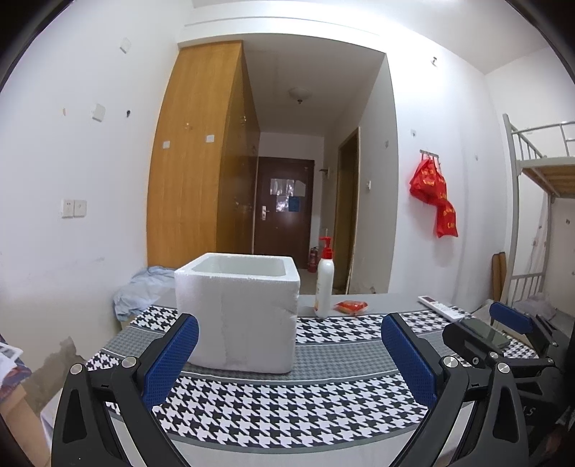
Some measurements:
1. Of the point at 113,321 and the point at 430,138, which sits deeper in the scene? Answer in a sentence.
Out of the point at 113,321 and the point at 430,138, the one further from the camera is the point at 430,138.
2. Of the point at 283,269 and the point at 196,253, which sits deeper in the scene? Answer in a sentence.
Out of the point at 283,269 and the point at 196,253, the one further from the camera is the point at 196,253.
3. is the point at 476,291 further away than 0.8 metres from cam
Yes
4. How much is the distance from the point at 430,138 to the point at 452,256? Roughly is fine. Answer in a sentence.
The point at 430,138 and the point at 452,256 are 1.0 metres apart.
